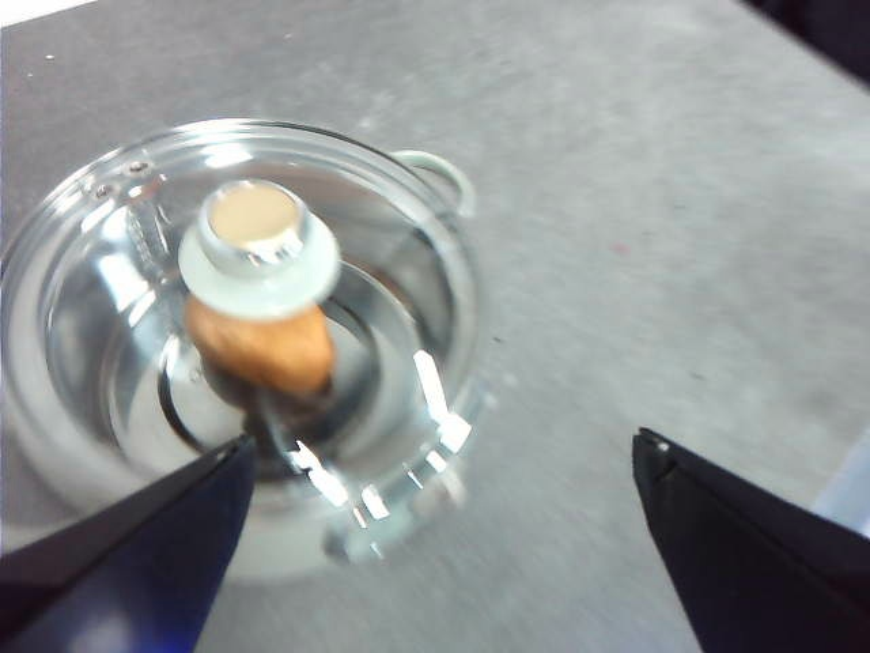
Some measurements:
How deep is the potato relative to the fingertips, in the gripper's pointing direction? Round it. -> 0.20 metres
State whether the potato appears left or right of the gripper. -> Left
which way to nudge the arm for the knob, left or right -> Left
